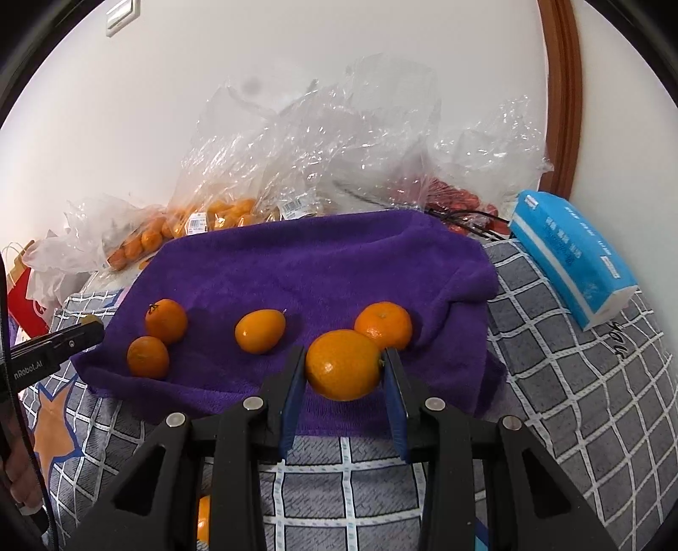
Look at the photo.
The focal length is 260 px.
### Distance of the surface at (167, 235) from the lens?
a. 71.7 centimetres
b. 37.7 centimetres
b.

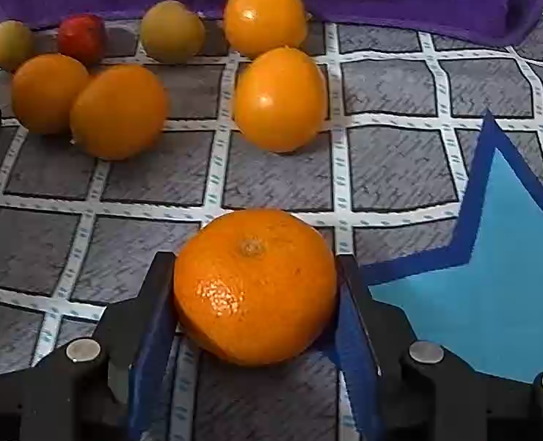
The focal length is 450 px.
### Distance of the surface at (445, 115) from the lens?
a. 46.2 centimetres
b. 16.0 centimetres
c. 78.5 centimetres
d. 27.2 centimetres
b.

